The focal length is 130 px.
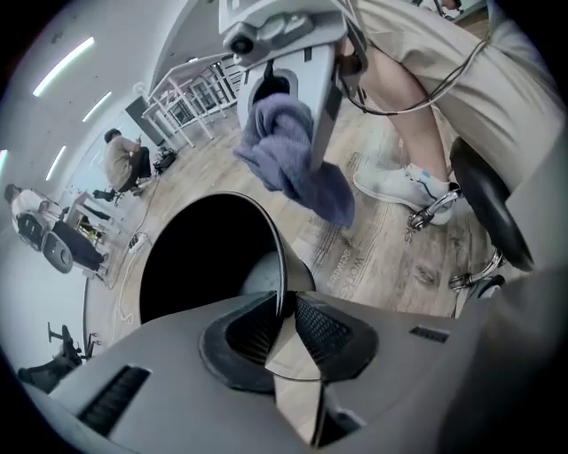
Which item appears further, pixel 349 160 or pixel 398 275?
pixel 349 160

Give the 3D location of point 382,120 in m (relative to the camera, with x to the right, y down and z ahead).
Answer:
(0.579, -0.630, 0.564)

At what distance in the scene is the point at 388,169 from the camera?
0.40 meters

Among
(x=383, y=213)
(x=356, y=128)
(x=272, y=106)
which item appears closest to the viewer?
(x=272, y=106)

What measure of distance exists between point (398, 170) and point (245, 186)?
56.1 centimetres

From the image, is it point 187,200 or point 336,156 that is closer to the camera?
point 336,156

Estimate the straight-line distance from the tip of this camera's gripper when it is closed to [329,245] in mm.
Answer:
257

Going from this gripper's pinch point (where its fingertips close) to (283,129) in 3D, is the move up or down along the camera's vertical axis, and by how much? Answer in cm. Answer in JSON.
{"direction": "up", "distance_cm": 11.0}

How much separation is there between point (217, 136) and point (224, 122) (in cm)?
49.5

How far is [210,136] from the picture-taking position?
1134 millimetres

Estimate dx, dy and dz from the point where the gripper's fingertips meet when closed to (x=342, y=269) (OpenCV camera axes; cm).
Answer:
(13.1, 5.2, 19.4)

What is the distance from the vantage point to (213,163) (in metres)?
0.80

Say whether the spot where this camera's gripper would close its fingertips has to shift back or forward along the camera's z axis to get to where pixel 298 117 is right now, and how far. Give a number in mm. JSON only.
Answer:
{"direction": "back", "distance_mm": 45}

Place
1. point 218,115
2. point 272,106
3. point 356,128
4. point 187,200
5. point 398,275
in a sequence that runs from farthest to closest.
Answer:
1. point 218,115
2. point 187,200
3. point 356,128
4. point 398,275
5. point 272,106

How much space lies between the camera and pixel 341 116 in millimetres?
675

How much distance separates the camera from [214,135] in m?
1.20

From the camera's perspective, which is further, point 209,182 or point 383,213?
point 209,182

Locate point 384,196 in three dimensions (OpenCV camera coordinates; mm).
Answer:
(295, -88, 340)

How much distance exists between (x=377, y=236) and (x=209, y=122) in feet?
9.29

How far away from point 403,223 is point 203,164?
117.0 cm

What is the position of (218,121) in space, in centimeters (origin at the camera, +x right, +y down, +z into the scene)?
(-99.6, -157.7, 158.2)

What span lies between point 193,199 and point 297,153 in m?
0.79

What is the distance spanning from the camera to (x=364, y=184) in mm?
374

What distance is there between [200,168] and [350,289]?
1100 millimetres

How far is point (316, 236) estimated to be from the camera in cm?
36.4

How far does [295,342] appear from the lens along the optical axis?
0.25 metres

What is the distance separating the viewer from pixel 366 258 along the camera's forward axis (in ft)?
0.97
